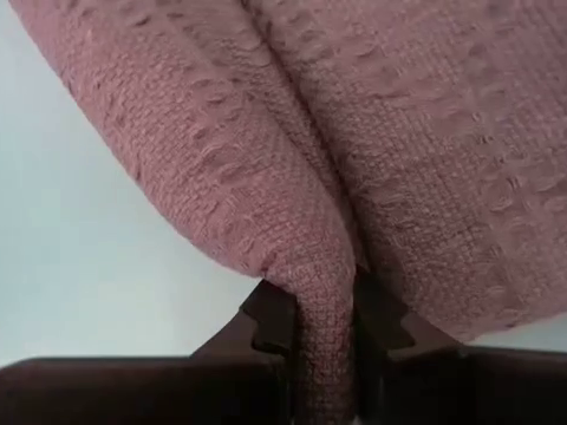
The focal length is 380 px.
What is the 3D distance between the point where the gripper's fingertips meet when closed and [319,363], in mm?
34

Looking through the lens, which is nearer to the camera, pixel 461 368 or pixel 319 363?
pixel 461 368

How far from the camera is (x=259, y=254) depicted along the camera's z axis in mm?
87

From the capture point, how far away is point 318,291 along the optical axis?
3.22 inches

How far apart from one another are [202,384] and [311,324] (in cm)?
4.7

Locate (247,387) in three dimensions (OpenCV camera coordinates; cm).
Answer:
(-0.3, 1.6, 3.5)

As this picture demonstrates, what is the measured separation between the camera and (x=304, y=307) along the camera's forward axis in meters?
0.081

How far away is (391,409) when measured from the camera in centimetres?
6.2

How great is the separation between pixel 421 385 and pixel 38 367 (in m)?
0.047

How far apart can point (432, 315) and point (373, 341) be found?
0.192 feet

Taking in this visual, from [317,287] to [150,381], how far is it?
5.1cm

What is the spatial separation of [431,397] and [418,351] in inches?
0.42

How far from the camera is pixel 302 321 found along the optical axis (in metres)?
0.080

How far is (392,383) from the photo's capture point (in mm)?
62

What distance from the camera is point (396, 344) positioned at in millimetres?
64

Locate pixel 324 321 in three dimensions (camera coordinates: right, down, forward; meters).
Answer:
(0.008, 0.023, 0.080)

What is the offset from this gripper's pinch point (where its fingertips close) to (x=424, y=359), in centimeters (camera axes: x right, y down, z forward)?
(1.5, 0.3, -5.2)

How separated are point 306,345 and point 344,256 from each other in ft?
0.070

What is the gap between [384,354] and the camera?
0.064 m

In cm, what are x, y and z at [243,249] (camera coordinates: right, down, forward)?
(-0.9, 0.9, 9.0)

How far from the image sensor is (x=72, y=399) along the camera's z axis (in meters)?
0.035

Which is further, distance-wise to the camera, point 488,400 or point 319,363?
point 319,363

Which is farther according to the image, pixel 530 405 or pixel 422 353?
pixel 422 353
